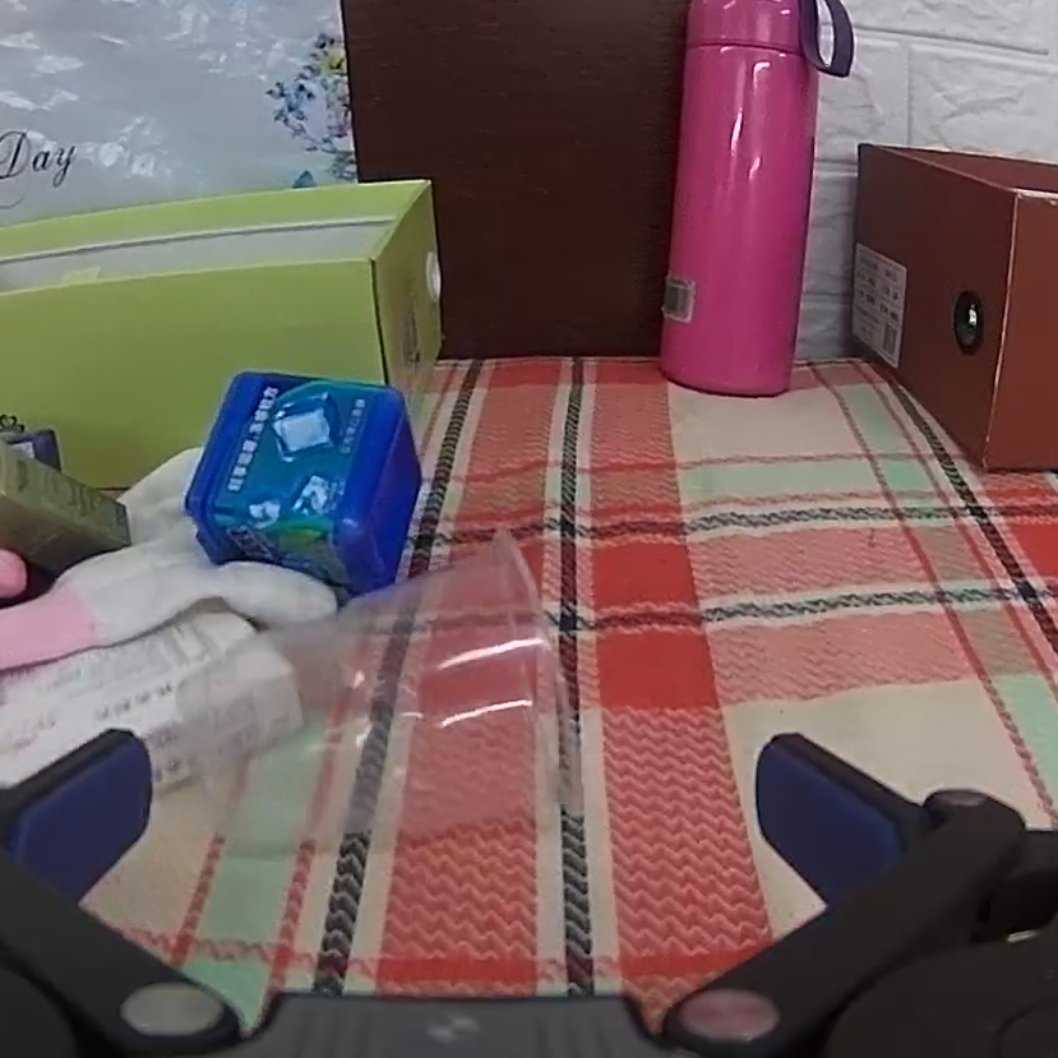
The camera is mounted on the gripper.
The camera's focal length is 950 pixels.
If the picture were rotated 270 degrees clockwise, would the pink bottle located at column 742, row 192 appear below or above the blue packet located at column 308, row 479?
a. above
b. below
a
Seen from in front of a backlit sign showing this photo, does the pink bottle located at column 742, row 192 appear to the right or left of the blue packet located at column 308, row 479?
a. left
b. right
b
